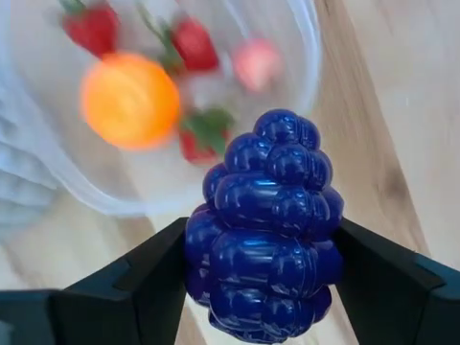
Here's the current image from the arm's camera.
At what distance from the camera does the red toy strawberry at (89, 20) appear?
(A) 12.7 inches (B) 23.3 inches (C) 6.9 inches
C
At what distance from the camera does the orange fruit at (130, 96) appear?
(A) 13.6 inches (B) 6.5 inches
B
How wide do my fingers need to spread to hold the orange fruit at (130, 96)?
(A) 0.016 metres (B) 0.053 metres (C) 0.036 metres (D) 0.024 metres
B
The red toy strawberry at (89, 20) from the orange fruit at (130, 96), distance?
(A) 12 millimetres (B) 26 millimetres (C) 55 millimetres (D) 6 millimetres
C
